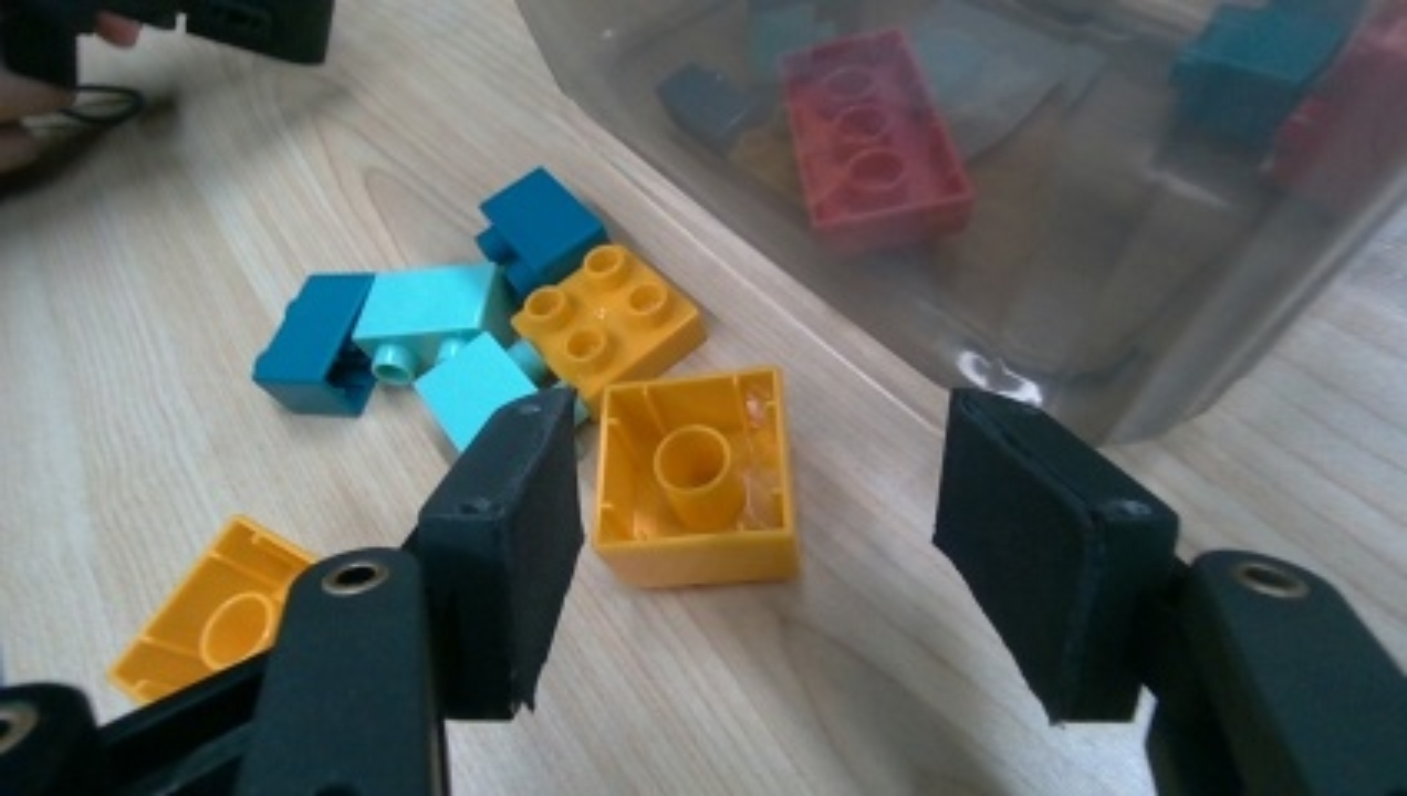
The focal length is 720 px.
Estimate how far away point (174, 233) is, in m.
0.23
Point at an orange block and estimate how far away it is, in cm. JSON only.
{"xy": [695, 505], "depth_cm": 11.7}
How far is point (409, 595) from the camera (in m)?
0.06
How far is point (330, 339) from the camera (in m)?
0.16
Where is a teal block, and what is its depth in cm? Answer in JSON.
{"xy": [476, 379], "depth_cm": 14.7}
